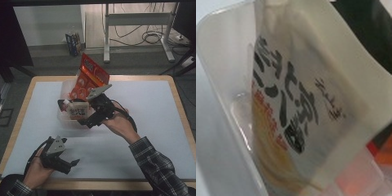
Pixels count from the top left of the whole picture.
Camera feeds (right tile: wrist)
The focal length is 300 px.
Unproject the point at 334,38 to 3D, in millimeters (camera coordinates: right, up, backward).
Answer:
(12, 19, -98)

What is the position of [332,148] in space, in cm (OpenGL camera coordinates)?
(1.3, -1.8, -11.4)

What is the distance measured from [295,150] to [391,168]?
10.0 centimetres

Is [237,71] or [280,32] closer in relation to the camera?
[280,32]

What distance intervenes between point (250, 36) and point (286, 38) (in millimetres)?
112

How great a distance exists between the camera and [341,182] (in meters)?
0.19

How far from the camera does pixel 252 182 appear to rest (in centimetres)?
22.9

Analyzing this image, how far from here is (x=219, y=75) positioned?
0.23m

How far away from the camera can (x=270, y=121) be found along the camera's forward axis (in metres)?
0.15

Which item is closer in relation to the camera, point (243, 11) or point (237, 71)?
point (243, 11)

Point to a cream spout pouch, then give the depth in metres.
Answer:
(312, 98), 0.116 metres

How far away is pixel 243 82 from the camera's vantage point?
0.26 m

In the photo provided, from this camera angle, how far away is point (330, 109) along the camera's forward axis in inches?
4.13

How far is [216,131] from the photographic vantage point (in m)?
0.25

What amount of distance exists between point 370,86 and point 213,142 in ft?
0.59

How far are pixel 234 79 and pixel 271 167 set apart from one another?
0.329ft

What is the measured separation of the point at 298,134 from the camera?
13.5 cm
